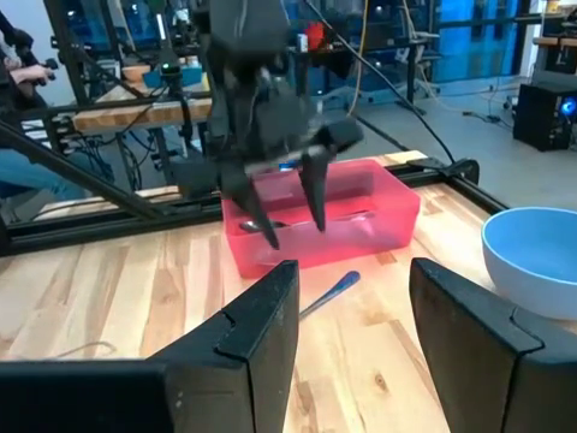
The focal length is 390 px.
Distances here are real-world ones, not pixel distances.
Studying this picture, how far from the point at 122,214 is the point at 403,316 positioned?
18.69 inches

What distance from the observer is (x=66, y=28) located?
5.637ft

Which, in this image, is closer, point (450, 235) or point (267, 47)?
point (267, 47)

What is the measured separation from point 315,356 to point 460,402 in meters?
0.31

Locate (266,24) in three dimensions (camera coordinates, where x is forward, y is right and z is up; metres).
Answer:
(0.302, -0.016, 0.148)

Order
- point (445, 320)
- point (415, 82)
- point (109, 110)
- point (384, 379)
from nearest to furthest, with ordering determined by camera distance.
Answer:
point (445, 320) → point (384, 379) → point (109, 110) → point (415, 82)

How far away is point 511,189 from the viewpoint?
2.46 meters

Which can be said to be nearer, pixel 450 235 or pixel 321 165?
pixel 321 165

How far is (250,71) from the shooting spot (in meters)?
0.32

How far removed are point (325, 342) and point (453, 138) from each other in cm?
351.7

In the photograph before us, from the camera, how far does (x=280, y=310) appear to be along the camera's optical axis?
0.255 ft

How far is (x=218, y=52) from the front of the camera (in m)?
0.31

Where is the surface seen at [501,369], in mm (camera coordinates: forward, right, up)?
(65, 37, -27)

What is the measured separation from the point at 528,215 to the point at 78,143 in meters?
1.67

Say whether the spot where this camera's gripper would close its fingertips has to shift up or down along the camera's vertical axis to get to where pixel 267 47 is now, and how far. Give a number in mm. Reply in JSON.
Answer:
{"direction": "up", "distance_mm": 147}

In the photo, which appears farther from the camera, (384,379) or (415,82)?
(415,82)

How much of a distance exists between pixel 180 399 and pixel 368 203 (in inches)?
24.59

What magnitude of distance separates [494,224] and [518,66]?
5.60 metres

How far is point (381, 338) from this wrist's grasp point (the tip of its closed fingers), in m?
0.30

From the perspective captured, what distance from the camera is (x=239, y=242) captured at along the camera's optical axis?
0.47 metres

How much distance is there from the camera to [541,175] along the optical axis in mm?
2603

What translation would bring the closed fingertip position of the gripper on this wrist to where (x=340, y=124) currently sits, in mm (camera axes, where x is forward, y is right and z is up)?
(283, 32, 110)

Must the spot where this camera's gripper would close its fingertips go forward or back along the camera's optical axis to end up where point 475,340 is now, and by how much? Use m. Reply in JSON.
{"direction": "back", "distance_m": 0.034}

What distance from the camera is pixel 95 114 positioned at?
1552 mm

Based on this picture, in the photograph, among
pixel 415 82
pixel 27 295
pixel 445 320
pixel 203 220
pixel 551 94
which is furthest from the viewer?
pixel 415 82

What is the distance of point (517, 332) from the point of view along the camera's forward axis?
6.4 centimetres

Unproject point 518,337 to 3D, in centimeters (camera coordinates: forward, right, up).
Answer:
(6.3, 3.9, -2.0)
